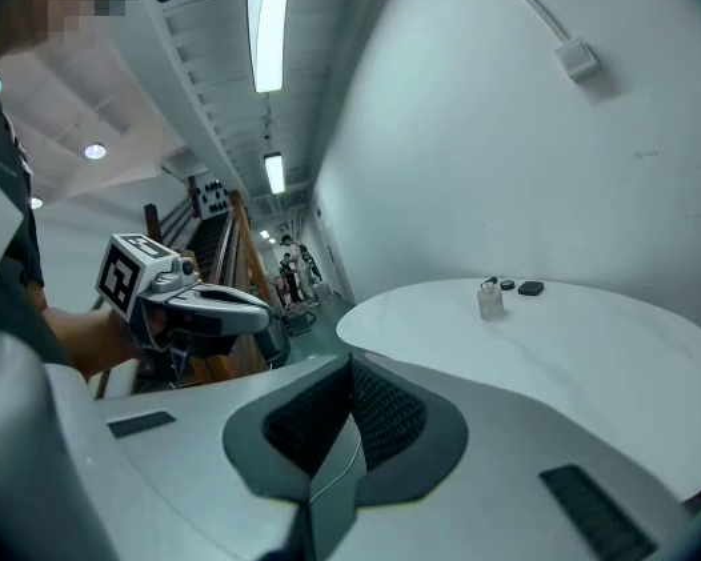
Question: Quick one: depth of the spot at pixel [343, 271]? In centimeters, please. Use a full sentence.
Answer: The spot at pixel [343, 271] is at a depth of 326.9 centimeters.

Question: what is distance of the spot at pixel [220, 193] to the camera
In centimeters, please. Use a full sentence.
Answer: The spot at pixel [220, 193] sits 432.4 centimeters from the camera.

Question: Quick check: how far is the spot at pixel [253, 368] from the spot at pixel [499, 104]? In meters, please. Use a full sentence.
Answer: The direct distance between the spot at pixel [253, 368] and the spot at pixel [499, 104] works out to 2.073 meters.

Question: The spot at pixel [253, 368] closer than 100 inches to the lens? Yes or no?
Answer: yes

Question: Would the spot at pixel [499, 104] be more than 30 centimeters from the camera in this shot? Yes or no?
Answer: yes

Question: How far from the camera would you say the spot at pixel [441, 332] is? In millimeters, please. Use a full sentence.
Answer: In camera coordinates, the spot at pixel [441, 332] has a depth of 546 millimeters.

